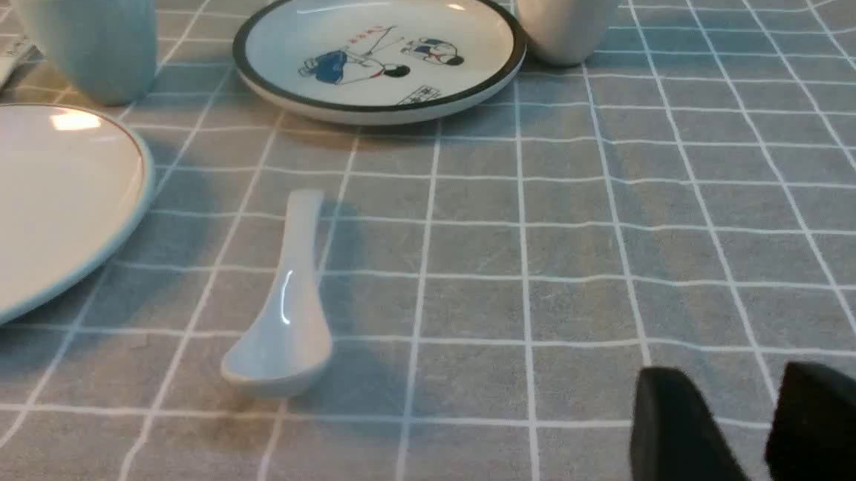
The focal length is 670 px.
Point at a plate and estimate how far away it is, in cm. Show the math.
Position in the image: (364, 52)
Edge pixels: (235, 57), (525, 47)
Span in pixels = √((525 − 235)² + (57 − 47)²) = 290 px
True span ≈ 18.6 cm
Distance = focal length × true span ÷ span in pixels = 670 × 18.6 ÷ 290 = 43.0 cm
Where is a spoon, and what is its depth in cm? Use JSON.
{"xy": [275, 360], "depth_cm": 26.2}
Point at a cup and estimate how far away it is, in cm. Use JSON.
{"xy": [80, 0], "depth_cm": 35.9}
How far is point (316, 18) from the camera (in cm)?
49.1
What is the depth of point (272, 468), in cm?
24.6
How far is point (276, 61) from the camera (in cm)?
44.8
